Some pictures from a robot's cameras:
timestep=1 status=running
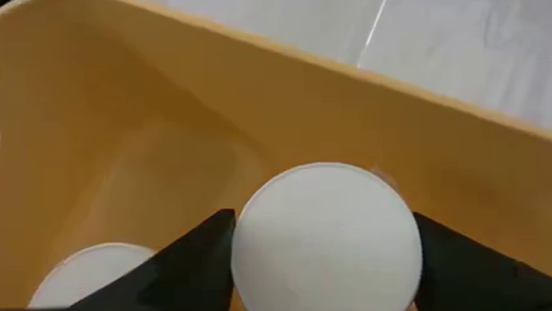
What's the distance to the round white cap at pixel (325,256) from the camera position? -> about 95mm
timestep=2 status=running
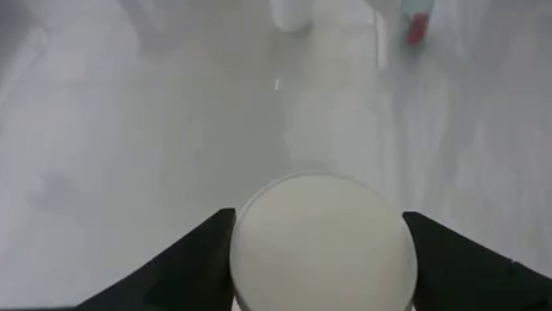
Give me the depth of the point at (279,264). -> about 93mm
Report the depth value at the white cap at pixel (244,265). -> about 93mm
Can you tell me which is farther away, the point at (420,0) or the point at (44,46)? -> the point at (44,46)
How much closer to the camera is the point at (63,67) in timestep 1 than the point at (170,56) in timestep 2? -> 204mm
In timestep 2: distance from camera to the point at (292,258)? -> about 94mm
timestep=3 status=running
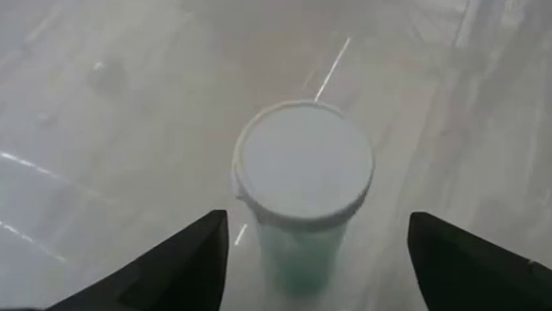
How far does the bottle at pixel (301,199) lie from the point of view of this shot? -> about 73mm
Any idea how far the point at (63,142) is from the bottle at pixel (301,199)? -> about 121mm
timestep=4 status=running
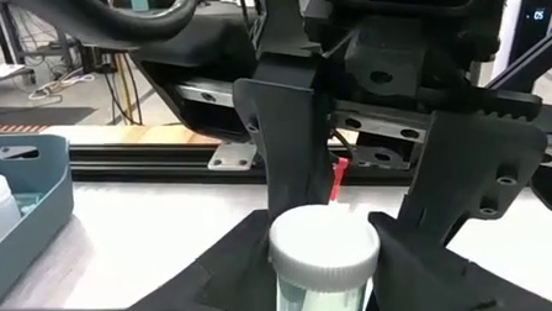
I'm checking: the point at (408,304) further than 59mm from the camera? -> yes
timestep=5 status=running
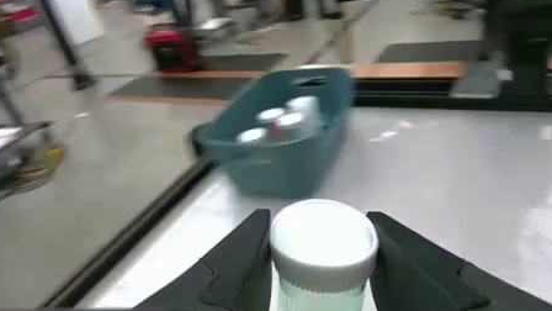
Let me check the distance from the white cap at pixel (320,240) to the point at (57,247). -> about 2211mm
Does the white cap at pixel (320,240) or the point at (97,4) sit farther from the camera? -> the point at (97,4)
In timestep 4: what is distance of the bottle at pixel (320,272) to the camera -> about 86mm
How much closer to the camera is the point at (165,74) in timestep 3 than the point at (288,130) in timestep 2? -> 110mm
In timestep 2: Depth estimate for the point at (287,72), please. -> about 313mm
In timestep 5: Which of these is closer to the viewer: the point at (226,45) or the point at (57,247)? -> the point at (57,247)
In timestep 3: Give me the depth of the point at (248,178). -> about 77mm
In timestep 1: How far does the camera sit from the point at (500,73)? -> about 185mm
